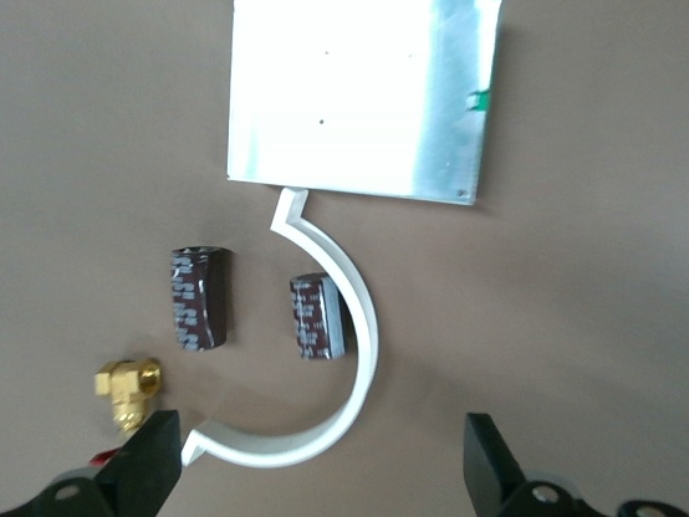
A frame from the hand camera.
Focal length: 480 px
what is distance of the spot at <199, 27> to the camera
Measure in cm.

28.7 cm

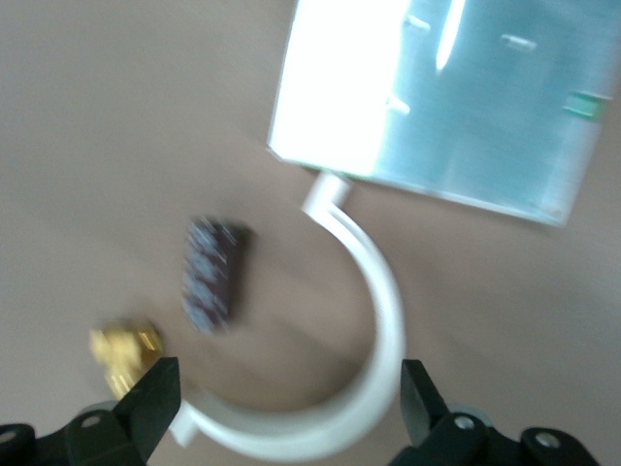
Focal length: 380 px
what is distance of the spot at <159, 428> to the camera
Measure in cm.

13.2 cm

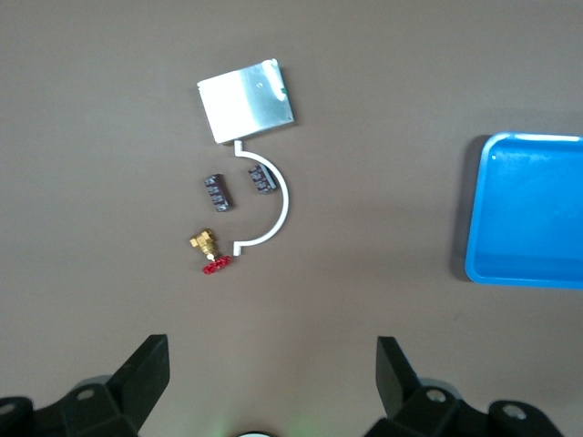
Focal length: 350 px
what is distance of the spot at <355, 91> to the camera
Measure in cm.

59.3 cm

